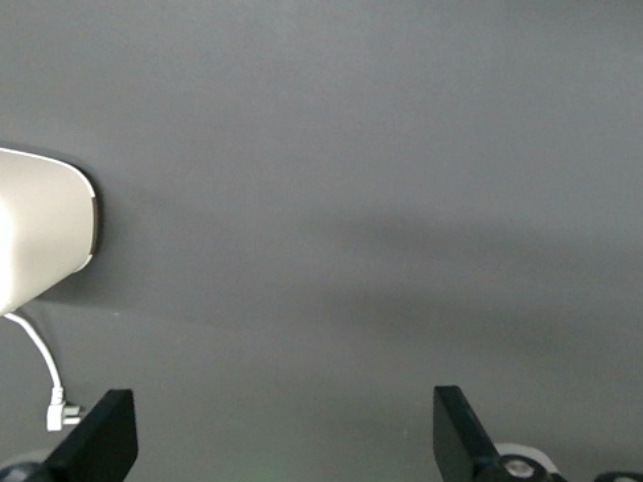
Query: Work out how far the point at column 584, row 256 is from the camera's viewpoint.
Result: Around 57.0 centimetres.
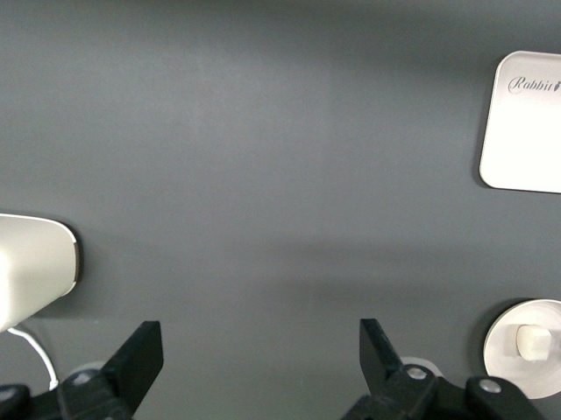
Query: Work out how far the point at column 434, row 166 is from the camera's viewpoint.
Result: Around 57.7 centimetres.
